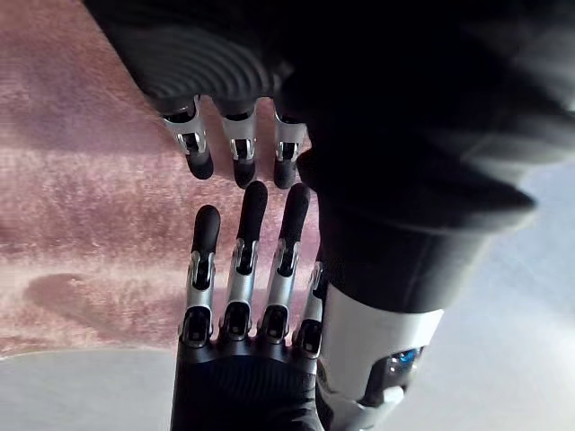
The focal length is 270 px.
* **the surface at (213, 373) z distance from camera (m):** 0.109
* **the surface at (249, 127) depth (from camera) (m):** 0.129
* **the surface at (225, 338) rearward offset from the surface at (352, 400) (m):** 0.044
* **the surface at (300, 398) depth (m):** 0.108
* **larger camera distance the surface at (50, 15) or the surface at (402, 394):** surface at (50, 15)
